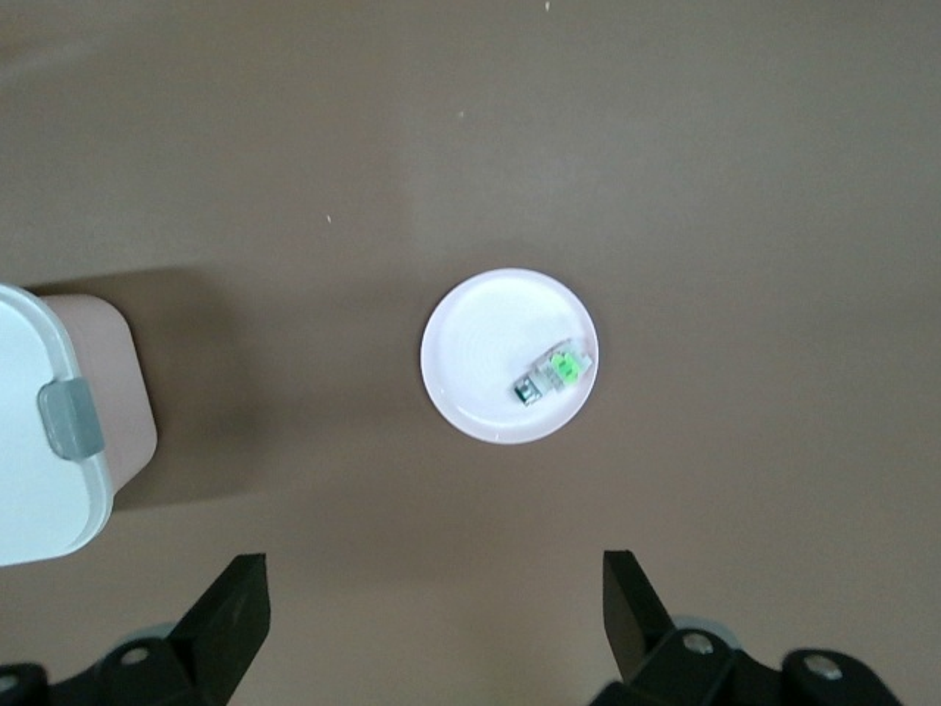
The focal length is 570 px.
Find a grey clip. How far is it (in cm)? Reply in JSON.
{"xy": [66, 419], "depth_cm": 45.1}
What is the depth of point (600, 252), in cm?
58.8
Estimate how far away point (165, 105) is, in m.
0.555
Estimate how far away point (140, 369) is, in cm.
60.6
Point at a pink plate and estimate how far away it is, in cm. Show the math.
Location: (478, 346)
Edge pixels: (421, 356), (599, 356)
Size in pixels = 599 - 421 = 178 px
Actual size ≈ 18.5 cm
Depth = focal length × actual size / size in pixels = 570 × 18.5 / 178 = 59.2 cm
